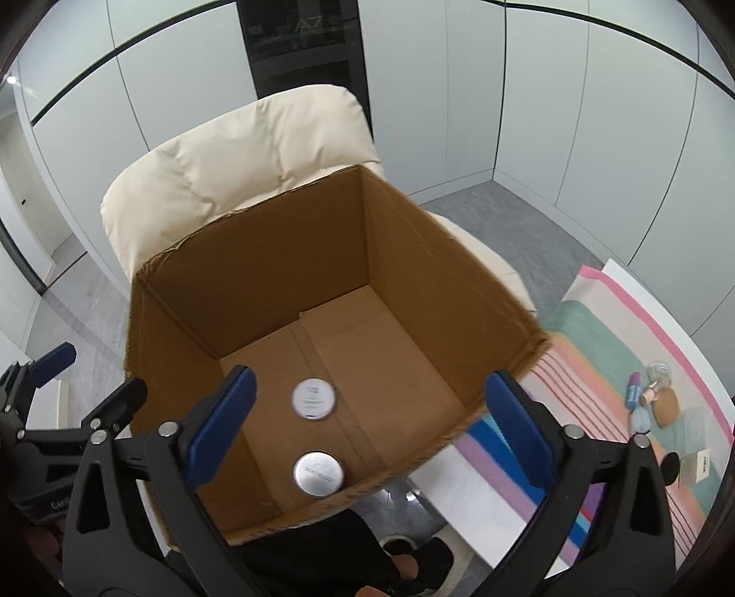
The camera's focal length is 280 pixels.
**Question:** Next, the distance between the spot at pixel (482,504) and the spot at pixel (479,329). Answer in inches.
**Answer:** 7.7

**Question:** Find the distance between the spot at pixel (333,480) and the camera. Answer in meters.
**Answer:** 0.238

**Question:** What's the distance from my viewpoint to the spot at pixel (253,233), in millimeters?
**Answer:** 293

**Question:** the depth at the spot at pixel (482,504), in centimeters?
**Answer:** 21.8

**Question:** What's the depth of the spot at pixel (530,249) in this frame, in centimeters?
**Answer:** 106.5

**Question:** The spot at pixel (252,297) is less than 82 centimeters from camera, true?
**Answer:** Yes.

